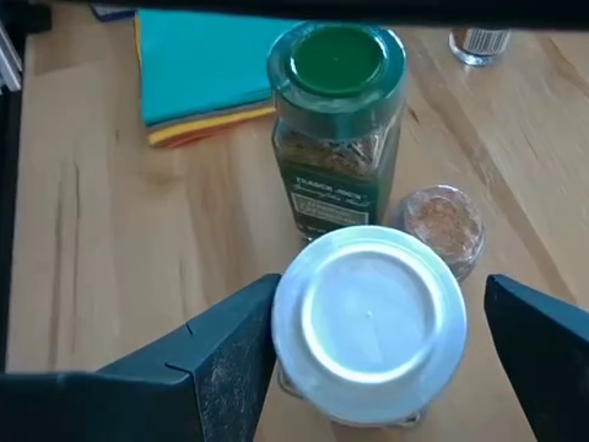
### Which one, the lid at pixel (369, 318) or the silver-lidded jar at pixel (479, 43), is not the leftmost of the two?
The silver-lidded jar

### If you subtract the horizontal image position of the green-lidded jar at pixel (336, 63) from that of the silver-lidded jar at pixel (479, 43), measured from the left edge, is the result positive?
Yes

